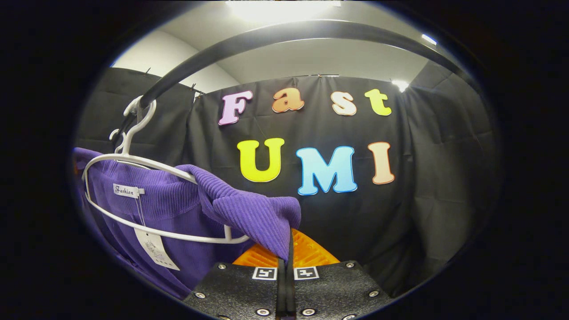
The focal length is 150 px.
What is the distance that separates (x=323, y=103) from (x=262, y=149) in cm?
55.7

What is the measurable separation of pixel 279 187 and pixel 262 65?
8.427 feet

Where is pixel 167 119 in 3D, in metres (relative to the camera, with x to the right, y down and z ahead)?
(-1.104, -0.468, 0.929)

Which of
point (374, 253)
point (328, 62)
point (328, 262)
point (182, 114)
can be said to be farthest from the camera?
point (328, 62)

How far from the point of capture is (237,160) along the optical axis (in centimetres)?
94.5

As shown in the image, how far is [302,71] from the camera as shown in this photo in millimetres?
2249

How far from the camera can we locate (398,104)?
78.4 cm

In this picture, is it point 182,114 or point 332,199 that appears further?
point 182,114

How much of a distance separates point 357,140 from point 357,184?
12.57 inches

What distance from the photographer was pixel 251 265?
0.236 ft

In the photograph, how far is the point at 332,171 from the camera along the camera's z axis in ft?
2.672

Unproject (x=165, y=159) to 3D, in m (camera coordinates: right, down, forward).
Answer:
(-1.041, -0.040, 0.903)

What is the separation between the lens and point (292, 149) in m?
0.886

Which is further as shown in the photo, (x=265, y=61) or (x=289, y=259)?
(x=265, y=61)

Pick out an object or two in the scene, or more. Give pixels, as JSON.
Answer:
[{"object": "rail", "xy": [266, 38]}]

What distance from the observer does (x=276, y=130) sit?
3.056 ft

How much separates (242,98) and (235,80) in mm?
2169

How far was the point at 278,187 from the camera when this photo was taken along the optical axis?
2.811 ft
